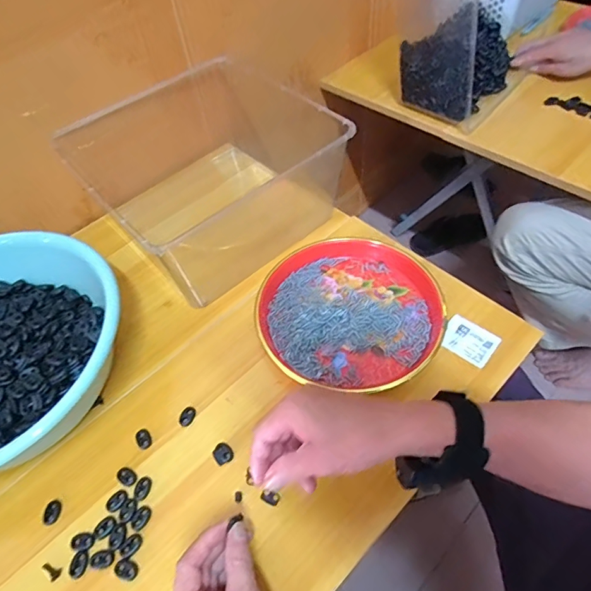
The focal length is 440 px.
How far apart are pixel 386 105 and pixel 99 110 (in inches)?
18.91

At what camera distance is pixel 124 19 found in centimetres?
55.0

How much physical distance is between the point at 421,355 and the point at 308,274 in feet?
0.581

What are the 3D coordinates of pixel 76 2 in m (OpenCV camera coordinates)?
(-0.256, -0.342, 0.517)

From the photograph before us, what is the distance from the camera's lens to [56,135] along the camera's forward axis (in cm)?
56.3

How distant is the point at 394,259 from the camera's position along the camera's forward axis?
577mm

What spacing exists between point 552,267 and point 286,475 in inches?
22.82

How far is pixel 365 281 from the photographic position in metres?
0.572

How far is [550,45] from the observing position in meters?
0.738

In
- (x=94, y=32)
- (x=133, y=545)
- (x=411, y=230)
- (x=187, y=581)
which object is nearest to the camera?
(x=187, y=581)

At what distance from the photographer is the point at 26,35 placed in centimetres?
50.7

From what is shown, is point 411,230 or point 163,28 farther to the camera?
point 411,230

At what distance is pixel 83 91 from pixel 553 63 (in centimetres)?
75.5

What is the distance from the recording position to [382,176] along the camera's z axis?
154.8cm

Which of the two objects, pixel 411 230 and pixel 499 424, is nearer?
pixel 499 424

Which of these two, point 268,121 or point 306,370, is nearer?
point 306,370

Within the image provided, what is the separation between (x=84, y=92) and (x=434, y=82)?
20.91 inches

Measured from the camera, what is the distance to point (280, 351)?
1.689 feet

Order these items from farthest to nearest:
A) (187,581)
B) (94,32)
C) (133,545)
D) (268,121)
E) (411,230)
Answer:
(411,230)
(268,121)
(94,32)
(133,545)
(187,581)

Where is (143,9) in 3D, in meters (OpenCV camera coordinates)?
(-0.189, -0.356, 0.553)

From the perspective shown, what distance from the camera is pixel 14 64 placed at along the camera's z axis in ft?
1.680

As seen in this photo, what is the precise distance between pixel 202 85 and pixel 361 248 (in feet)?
1.152

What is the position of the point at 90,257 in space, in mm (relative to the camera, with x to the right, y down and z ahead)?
(-234, -43, 506)
